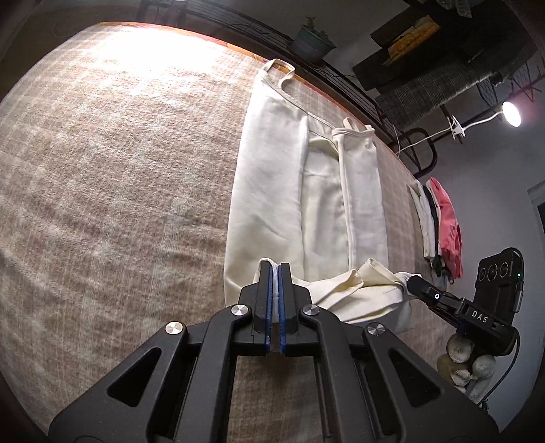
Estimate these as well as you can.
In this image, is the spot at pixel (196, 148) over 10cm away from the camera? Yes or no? yes
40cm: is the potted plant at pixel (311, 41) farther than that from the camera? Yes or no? yes
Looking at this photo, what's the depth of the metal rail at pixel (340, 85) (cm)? 72.3cm
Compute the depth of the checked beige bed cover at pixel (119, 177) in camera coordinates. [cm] 13.1cm
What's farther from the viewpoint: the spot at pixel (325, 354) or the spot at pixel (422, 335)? the spot at pixel (422, 335)
